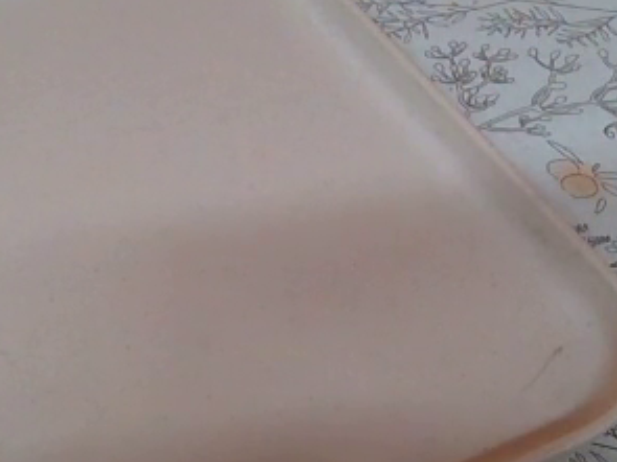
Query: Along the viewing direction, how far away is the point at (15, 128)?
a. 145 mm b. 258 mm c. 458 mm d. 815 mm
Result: b
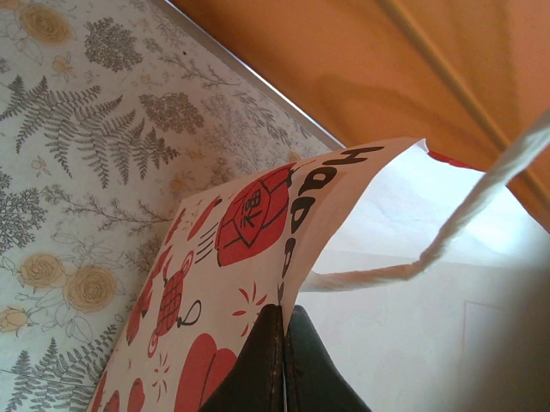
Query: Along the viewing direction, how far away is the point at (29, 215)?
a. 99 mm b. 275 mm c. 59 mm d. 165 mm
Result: b
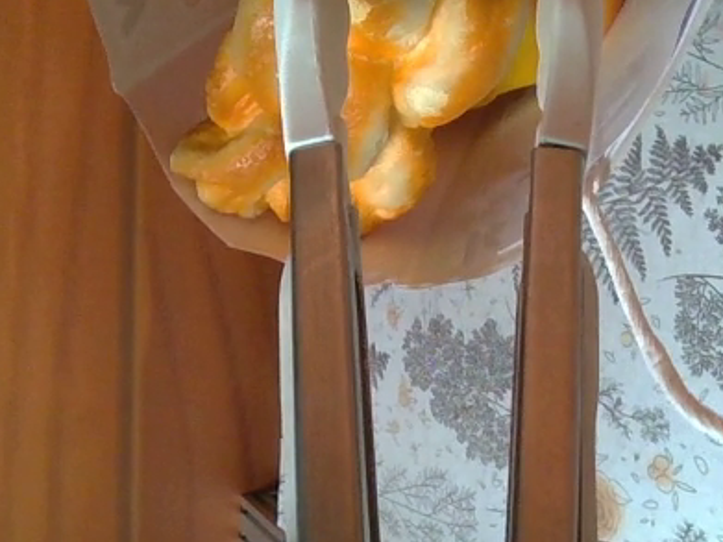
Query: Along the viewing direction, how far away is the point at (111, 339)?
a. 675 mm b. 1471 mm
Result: a
